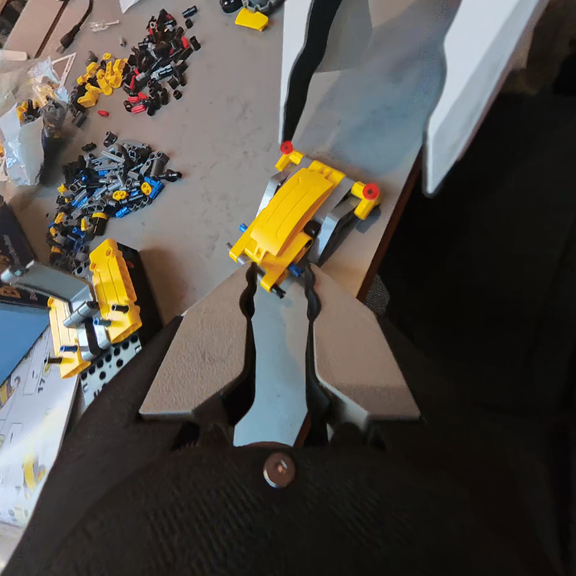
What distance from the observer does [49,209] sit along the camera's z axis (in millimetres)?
282

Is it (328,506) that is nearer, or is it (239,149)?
(328,506)

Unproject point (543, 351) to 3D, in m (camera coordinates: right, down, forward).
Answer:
(0.176, 0.044, 0.182)

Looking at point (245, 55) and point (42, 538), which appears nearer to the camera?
point (42, 538)

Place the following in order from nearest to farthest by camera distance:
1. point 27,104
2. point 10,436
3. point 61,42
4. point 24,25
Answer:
point 10,436
point 27,104
point 61,42
point 24,25

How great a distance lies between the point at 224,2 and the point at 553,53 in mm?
1049

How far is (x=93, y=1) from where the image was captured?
362 millimetres

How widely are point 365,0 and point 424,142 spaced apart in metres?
0.10

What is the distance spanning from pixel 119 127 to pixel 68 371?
249mm

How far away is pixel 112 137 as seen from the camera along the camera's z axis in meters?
0.26

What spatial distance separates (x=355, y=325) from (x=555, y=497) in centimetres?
19.8

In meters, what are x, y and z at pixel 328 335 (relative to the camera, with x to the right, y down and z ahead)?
(0.014, 0.016, 0.087)

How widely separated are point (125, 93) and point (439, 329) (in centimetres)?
40.0

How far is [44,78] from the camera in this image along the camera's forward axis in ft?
0.88

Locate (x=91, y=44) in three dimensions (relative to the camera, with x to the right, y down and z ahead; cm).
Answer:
(-25.9, -32.0, 33.5)

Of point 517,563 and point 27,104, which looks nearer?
point 517,563

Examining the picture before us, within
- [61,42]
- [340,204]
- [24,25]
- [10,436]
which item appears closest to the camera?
[340,204]

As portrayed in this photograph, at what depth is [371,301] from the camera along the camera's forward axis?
37.4 centimetres

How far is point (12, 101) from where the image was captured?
9.09 inches

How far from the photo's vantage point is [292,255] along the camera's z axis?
0.473 ft

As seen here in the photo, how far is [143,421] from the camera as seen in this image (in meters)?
0.06

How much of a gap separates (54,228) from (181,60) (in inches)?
8.20

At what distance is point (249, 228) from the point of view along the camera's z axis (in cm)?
15.6
